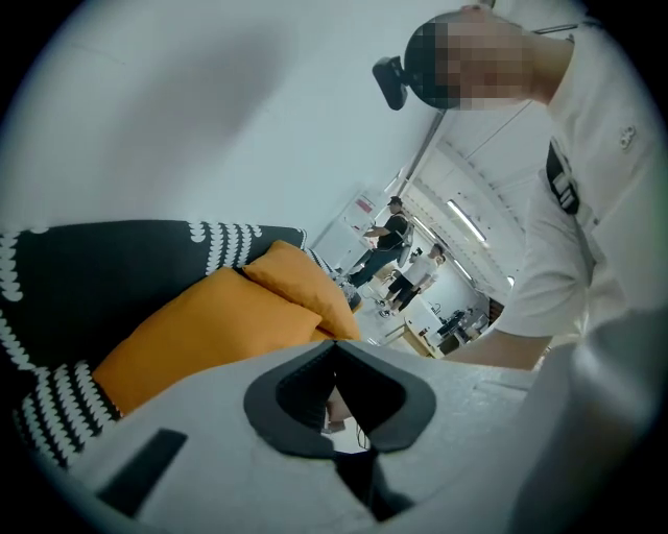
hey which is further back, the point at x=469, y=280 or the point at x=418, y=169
The point at x=469, y=280
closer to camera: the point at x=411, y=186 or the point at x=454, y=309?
The point at x=411, y=186
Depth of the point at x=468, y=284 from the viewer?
Approximately 14.3ft
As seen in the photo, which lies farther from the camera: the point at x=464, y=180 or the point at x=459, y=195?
The point at x=459, y=195
